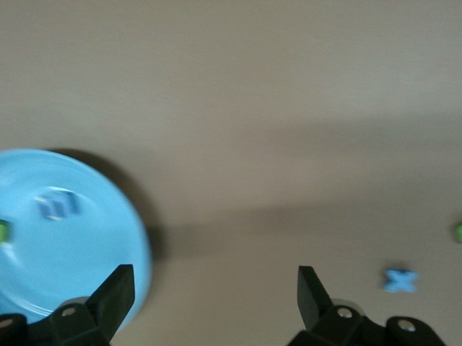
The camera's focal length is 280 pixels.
The lateral offset of the blue plate at pixel (71, 227) from the gripper fingertips is 15.2 centimeters left.
The remaining forward travel before the fingers are even with the blue plate at pixel (71, 227) is 11.3 centimeters.
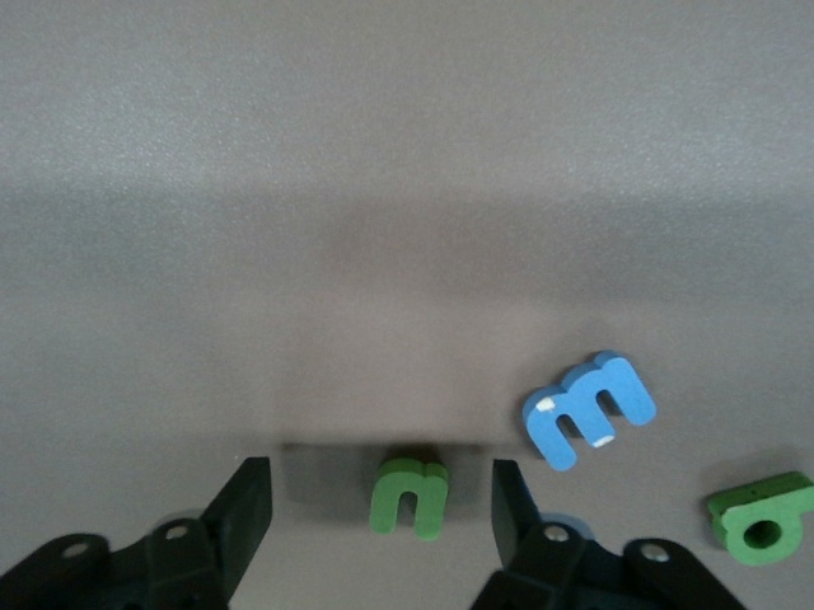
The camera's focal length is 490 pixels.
The lateral offset of the small green foam letter at pixel (402, 475) from the gripper fingertips is 0.8 centimeters right.
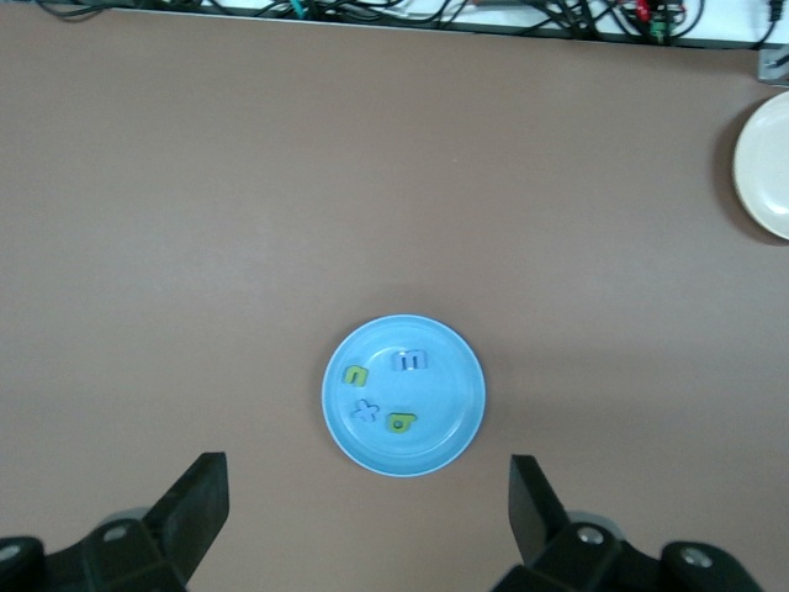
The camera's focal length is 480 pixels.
The lateral offset of the blue plate at pixel (403, 381) from the gripper fingertips is 1.6 centimeters right.
